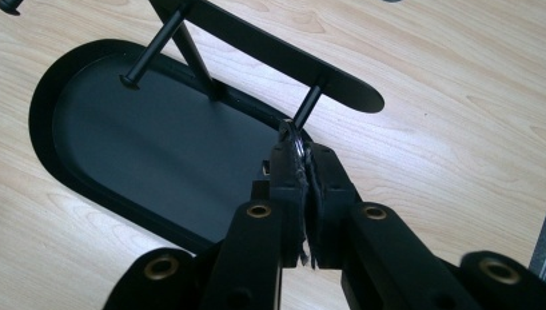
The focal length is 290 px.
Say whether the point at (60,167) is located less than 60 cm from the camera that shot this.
Yes

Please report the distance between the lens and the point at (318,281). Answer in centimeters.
29 cm

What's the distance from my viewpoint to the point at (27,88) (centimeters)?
31 cm

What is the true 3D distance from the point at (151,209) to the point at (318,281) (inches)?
7 in

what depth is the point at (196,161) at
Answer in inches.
12 in

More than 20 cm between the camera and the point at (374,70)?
Yes

